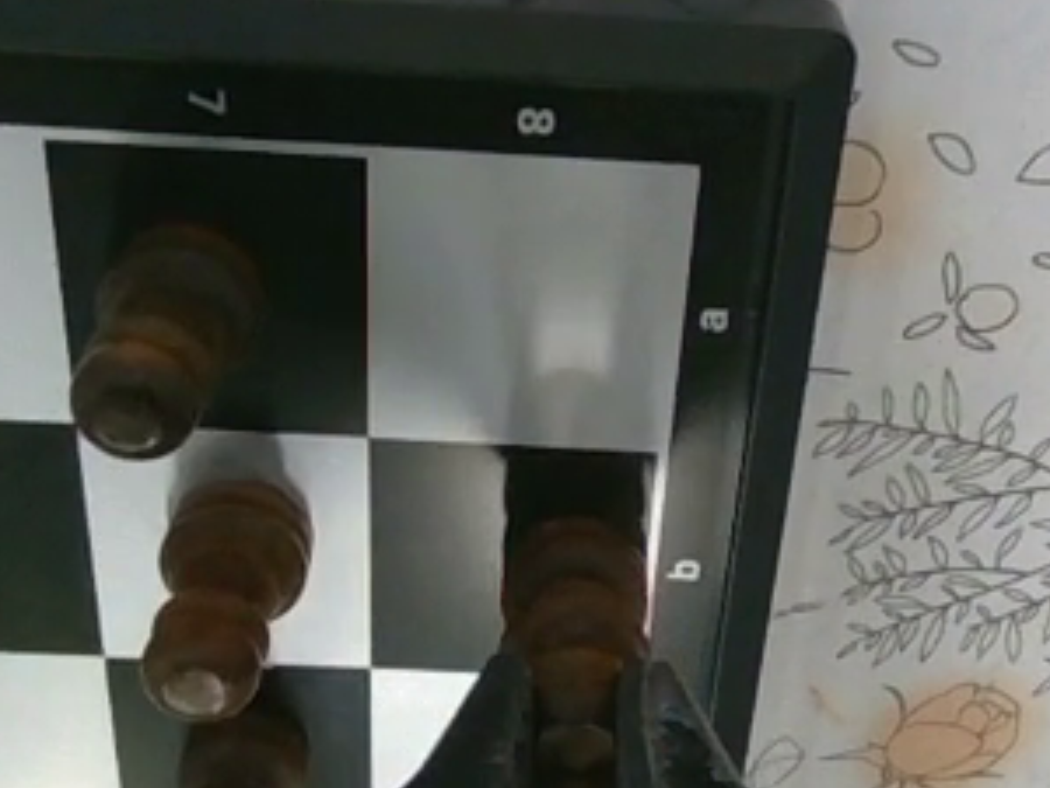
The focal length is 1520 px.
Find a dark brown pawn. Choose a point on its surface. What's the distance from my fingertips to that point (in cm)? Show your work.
Where the fingertips would meet: pixel (583, 684), depth ~ 14.9 cm
Dark brown pawn: pixel (180, 285), depth ~ 14.6 cm
Ahead = object depth - fingertip depth = 14.6 - 14.9 = -0.3 cm
Right of the fingertips ~ -3.9 cm
Down from the fingertips ~ -3.9 cm
Distance = sqrt(ahead**2 + right**2 + down**2) = sqrt((-0.3)**2 + (-3.9)**2 + (-3.9)**2) = 5.5 cm
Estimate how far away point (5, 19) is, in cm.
14.1
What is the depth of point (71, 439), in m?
0.16
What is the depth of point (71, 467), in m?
0.17
